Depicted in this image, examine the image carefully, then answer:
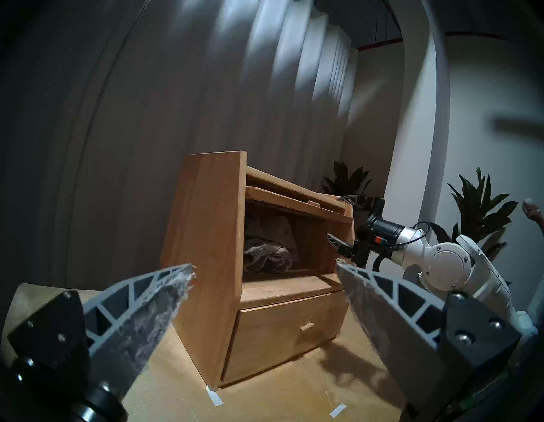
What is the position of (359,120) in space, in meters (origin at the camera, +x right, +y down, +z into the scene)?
(0.894, -0.877, 1.951)

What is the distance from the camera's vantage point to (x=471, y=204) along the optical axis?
98.1 centimetres

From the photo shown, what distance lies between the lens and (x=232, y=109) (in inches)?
46.70

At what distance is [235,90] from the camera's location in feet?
3.83

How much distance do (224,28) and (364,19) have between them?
6.350ft

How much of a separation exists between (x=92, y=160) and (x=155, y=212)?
1.173ft

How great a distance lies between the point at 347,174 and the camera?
5.180 feet

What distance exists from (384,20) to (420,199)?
257.7cm

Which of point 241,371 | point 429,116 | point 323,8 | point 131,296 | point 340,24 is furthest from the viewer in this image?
point 340,24

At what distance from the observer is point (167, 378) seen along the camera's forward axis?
0.29 metres

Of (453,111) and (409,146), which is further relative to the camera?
(453,111)

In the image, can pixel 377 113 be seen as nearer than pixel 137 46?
No

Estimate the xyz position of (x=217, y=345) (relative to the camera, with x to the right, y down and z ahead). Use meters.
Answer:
(-0.078, 0.207, 0.296)

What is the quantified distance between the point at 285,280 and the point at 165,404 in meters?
0.30

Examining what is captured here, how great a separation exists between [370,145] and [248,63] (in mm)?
1283

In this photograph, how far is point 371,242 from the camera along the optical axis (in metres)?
0.37

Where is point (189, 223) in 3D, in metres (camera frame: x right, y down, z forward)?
(-0.173, 0.028, 0.440)

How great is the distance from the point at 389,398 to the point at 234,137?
4.267ft

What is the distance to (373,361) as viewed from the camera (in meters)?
0.46

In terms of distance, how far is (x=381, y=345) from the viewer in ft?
0.23

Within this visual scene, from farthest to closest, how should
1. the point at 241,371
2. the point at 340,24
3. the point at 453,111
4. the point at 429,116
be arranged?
the point at 340,24
the point at 453,111
the point at 429,116
the point at 241,371

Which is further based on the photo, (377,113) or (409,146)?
(377,113)

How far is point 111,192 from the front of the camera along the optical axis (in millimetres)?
842
